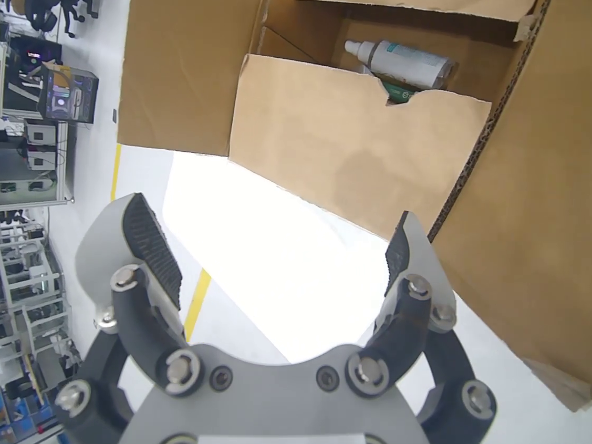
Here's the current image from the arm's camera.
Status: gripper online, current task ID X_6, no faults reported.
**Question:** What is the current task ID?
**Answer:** X_6

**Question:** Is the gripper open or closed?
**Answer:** The gripper is open.

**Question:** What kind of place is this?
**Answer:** An indoor lab or workshop

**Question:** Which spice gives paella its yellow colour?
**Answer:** Saffron

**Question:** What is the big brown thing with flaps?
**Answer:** It is a cardboard box.

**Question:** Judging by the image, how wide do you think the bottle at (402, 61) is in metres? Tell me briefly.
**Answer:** From the image, the width of the bottle at (402, 61) is estimated at 0.039 m.

